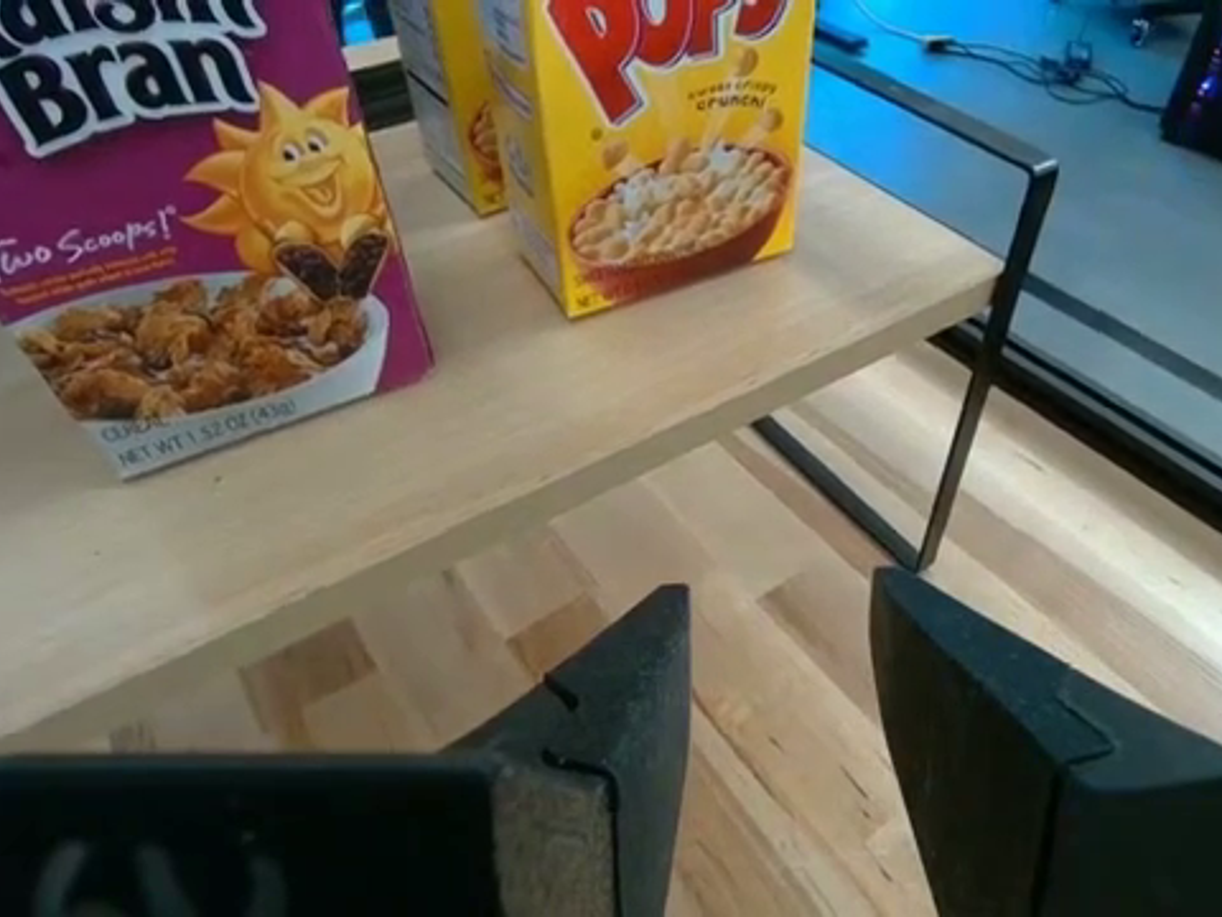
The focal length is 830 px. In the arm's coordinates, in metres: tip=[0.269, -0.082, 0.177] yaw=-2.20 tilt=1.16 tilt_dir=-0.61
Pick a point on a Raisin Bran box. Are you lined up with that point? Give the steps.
Raisin Bran box: pixel (123, 149)
Where the gripper would land, going straight down: (773, 769)
Gap right in the picture: about -0.113 m
Gap up in the picture: about 0.076 m
Picture right, in the arm's axes = (cos(yaw), sin(yaw)) = (cos(-2.20), sin(-2.20)) = (-0.589, -0.808)
Picture up, in the arm's axes = (-sin(yaw), cos(yaw)) = (0.808, -0.589)
Move = gap right * picture right + gap up * picture up = -0.113 * (-0.589, -0.808) + 0.076 * (0.808, -0.589) = (0.128, 0.047) m
Target = tip + move = (0.269, -0.082) + (0.128, 0.047) = (0.397, -0.035) m
Distance to move = sqrt(0.128^2 + 0.047^2) = 0.136 m
Lined up (within 0.02 m)? 0.136 >= 0.02, so no
